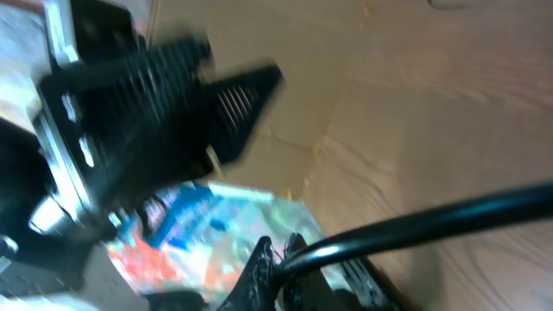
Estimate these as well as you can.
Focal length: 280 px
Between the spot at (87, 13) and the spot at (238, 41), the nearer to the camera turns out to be the spot at (87, 13).
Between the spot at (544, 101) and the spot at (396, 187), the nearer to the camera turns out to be the spot at (544, 101).
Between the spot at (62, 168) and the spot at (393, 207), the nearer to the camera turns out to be the spot at (62, 168).
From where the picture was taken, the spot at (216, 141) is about 19.8 cm away.
